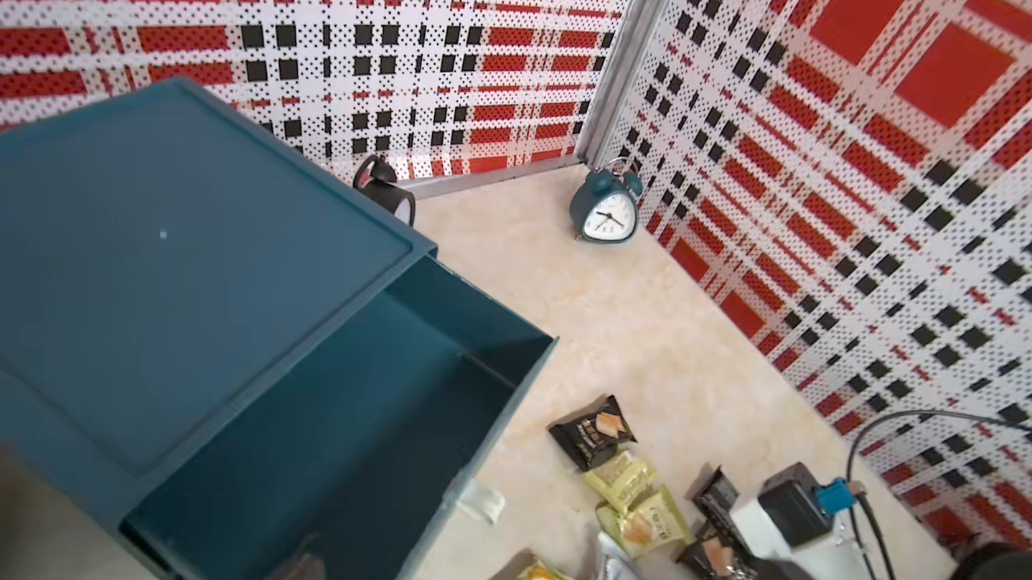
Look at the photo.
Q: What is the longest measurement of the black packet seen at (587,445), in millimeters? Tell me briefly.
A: Roughly 71 mm at its longest.
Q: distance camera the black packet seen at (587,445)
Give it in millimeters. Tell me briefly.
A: Around 477 mm.
